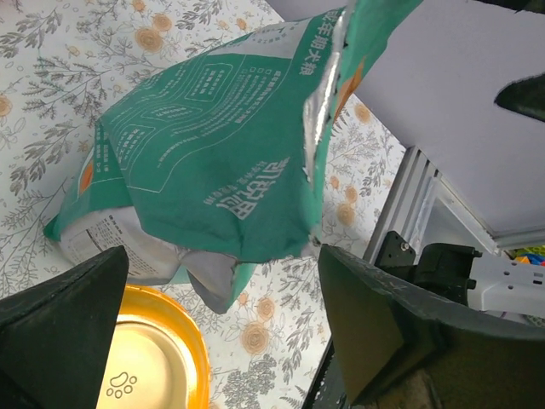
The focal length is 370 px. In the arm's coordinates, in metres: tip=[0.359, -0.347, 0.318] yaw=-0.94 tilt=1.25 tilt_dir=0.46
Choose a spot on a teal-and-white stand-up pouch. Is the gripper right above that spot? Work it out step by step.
Teal-and-white stand-up pouch: pixel (164, 204)
Spot straight below the gripper: (222, 254)
Gap right in the image ≈ -0.022 m
Gap up in the image ≈ 0.022 m
Image right, in the arm's axes = (cos(yaw), sin(yaw)) = (cos(-0.94), sin(-0.94)) = (0.590, -0.808)
Image up, in the arm's axes = (-sin(yaw), cos(yaw)) = (0.808, 0.590)
Move = gap right · image right + gap up · image up = -0.022 · (0.590, -0.808) + 0.022 · (0.808, 0.590) = (0.005, 0.031) m
New position = tip + move = (0.359, -0.347) + (0.005, 0.031) = (0.364, -0.316) m
Length of the move = √(0.005² + 0.031²) = 0.031 m
Lined up (within 0.02 m)? 0.031 ≥ 0.02, so no
